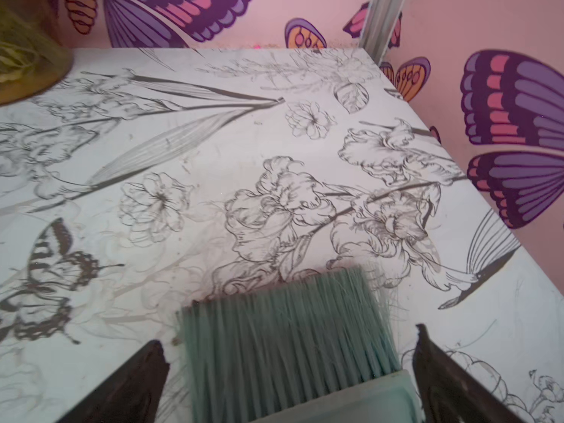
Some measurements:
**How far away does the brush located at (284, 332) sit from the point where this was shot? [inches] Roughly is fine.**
6 in

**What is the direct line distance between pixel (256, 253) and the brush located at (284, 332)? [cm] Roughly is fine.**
6 cm

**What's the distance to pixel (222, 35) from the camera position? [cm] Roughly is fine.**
38 cm

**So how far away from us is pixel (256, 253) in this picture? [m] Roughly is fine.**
0.19 m

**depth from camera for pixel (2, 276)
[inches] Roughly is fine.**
7 in

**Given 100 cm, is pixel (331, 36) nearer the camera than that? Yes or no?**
yes

